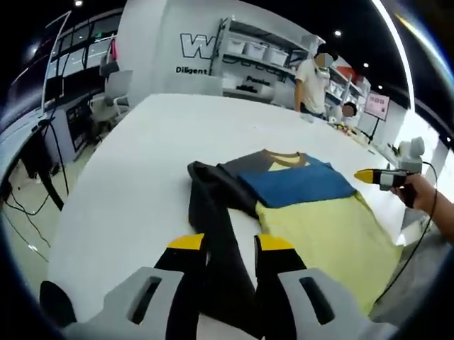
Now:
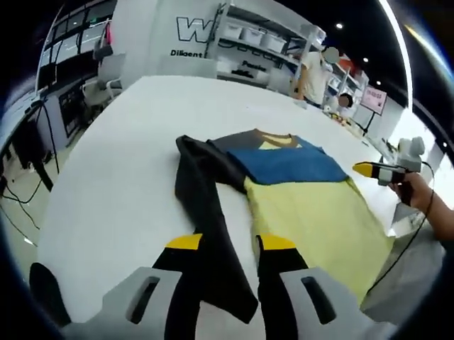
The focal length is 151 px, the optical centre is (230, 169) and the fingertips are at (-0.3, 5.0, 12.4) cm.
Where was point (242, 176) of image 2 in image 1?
[254, 201]
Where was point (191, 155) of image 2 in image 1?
[202, 182]
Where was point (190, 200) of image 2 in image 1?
[202, 226]
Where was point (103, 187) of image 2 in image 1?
[115, 212]
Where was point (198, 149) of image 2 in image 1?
[209, 175]
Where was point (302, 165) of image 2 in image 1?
[311, 184]
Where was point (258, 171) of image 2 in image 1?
[268, 194]
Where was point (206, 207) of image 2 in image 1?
[218, 233]
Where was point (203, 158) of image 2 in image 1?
[215, 185]
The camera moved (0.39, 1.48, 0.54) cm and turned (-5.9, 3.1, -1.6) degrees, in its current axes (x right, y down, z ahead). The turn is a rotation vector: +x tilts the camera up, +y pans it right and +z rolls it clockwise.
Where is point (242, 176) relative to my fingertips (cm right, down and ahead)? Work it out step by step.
Match in image 1: (254, 201)
Lens distortion: small
Without the rotation = (254, 201) rotated by (5.9, -3.1, 1.6) degrees = (245, 185)
Parallax in y = 185 - 176 = 9 px, too small to triangulate
Depth ≈ 21.4 cm
Right of the camera = (x - centre x) · depth / focal length = (242 - 230) · 21.4 / 151 = 1.7 cm
Down from the camera = (y - centre y) · depth / focal length = (176 - 169) · 21.4 / 151 = 1.0 cm
Offset = (right, down, depth) - fingertips = (1.7, 1.0, 21.4) - (-0.3, 5.0, 12.4) = (2.0, -4.0, 9.0) cm
If I closed now, would that point be between the fingertips? no
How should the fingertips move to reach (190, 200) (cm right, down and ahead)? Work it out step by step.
Match in image 1: (202, 226)
Lens distortion: small
Without the rotation = (202, 226) rotated by (5.9, -3.1, 1.6) degrees = (193, 209)
Parallax in y = 209 - 200 = 9 px, too small to triangulate
Depth ≈ 15.8 cm
Right of the camera = (x - centre x) · depth / focal length = (190 - 230) · 15.8 / 151 = -4.2 cm
Down from the camera = (y - centre y) · depth / focal length = (200 - 169) · 15.8 / 151 = 3.2 cm
Offset = (right, down, depth) - fingertips = (-4.2, 3.2, 15.8) - (-0.3, 5.0, 12.4) = (-3.9, -1.8, 3.4) cm
If I closed now, would that point be between the fingertips? no
